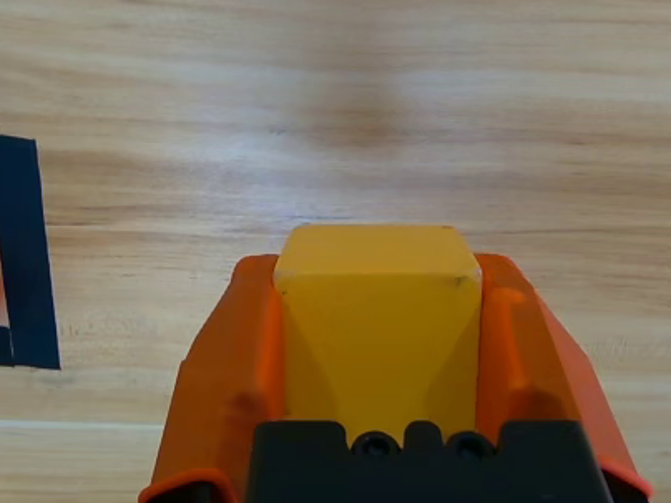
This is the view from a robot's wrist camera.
From the camera, how far is the surface at column 650, row 98? Roughly is fine.
0.25 m
Depth estimate for the surface at column 636, row 342, please. Roughly is fine.
0.29 m
From where this photo was taken, how far away is the surface at column 143, row 52? Roughly is fine.
0.24 m
How much is the distance from the surface at column 650, row 98 to the surface at column 143, row 52? Roughly is fine.
0.19 m
